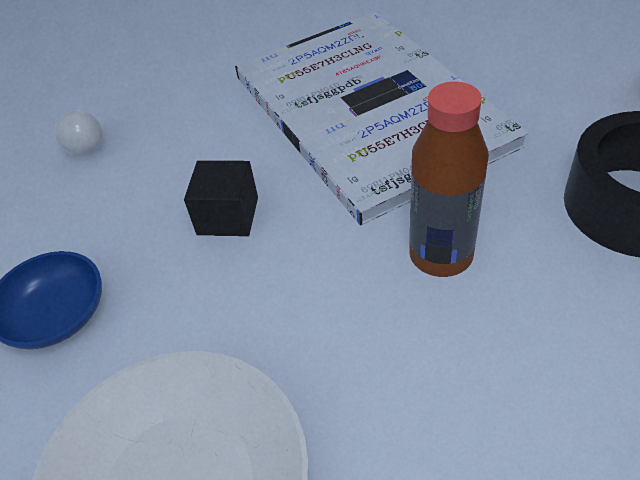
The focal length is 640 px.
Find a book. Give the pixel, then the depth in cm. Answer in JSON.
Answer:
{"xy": [361, 109], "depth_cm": 56.1}

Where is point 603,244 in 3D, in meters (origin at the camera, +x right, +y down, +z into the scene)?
(0.203, 0.003, 0.456)

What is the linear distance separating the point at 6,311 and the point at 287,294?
201 millimetres

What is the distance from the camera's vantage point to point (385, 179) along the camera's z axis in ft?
1.644

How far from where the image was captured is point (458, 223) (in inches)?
16.16

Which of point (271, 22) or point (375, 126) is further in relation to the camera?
point (271, 22)

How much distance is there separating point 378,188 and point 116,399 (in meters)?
0.243

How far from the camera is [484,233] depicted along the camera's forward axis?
0.476 metres

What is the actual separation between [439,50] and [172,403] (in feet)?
1.409

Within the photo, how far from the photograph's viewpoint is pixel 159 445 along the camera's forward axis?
0.385m

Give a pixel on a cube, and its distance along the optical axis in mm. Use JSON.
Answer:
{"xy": [222, 198], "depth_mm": 464}

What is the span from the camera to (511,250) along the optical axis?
0.463m

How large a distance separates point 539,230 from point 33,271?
37.6 centimetres

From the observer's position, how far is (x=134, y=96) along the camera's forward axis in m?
0.629

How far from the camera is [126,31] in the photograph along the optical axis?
0.711 metres

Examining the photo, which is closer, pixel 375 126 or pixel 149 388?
pixel 149 388

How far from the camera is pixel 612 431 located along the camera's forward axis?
14.57 inches

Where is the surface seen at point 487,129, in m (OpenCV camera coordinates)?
(0.139, -0.092, 0.529)
